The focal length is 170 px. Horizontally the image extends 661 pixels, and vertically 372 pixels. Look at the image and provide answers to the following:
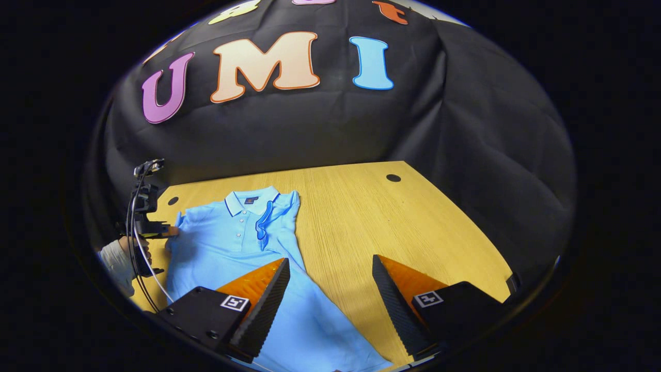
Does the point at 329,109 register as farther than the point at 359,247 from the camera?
Yes

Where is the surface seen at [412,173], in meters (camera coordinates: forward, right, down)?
(0.598, 0.324, -0.074)

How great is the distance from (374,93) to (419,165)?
0.477 metres

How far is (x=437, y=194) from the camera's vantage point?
1.579 feet

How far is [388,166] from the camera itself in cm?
65.0

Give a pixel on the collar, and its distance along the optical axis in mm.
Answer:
(236, 203), 424 mm

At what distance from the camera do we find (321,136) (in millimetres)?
552

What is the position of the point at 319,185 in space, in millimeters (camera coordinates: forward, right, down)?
(519, -35, -16)

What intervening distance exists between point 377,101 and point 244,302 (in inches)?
26.30

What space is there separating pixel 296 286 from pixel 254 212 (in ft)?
0.815

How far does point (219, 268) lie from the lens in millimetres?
243

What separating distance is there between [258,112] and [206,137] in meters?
0.215

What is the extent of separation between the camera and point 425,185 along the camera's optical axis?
524 mm

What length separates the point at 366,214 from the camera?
407 mm

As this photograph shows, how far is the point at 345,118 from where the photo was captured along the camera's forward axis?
53.0 centimetres

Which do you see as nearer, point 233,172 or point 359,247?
point 359,247

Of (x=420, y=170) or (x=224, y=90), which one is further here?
(x=420, y=170)

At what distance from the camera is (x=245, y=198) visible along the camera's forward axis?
459mm
